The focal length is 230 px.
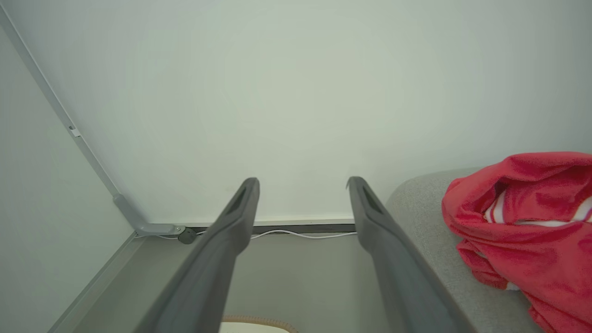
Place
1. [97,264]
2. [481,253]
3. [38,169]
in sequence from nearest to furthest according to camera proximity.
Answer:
[481,253], [38,169], [97,264]

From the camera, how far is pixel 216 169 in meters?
0.661

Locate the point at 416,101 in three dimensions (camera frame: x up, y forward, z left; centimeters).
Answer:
(13.7, 48.7, -25.8)

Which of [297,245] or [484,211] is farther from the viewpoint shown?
[297,245]

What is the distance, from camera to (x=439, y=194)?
36.3 cm

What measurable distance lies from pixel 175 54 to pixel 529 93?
29.29 inches

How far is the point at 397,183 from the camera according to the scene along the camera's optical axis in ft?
1.973

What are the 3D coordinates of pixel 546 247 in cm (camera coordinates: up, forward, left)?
(-6.4, 16.7, -19.5)

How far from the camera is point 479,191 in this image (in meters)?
0.200

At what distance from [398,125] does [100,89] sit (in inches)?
29.39

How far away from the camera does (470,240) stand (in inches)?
8.88

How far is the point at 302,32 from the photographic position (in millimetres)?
451

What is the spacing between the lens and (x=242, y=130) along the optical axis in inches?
23.05

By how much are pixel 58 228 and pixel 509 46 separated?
109.1 centimetres

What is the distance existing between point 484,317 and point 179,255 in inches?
31.05

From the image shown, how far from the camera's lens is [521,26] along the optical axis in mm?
381

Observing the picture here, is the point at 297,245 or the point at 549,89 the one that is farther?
the point at 297,245

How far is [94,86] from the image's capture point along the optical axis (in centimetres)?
56.8

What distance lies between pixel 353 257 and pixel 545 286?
1.663 ft

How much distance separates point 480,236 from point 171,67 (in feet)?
2.061

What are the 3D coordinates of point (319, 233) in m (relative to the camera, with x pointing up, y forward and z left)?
(-0.216, 0.722, -0.076)

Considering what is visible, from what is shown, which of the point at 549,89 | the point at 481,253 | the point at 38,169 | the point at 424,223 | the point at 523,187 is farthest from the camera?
the point at 38,169

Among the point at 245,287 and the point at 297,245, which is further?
the point at 297,245
